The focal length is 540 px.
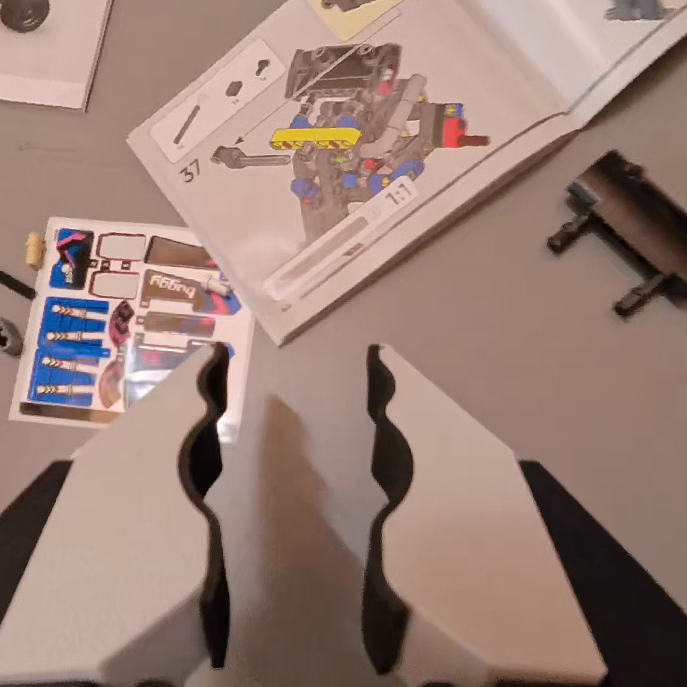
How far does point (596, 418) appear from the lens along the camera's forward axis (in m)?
0.190

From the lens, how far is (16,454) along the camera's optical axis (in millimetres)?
181

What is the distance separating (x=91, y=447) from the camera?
0.092 metres

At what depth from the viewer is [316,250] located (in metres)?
0.199

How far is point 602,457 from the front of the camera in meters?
0.186

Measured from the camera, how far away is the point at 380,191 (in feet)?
0.663

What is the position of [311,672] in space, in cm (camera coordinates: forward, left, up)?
(16.4, 1.1, -10.9)

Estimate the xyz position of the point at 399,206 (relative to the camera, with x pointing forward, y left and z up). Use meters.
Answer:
(0.200, -0.018, 0.045)

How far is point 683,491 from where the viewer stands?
18.4 cm

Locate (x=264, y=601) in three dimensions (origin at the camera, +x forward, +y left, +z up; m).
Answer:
(0.170, 0.027, -0.088)

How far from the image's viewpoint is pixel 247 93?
21.4 cm

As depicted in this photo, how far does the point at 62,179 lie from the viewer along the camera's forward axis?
21.1cm
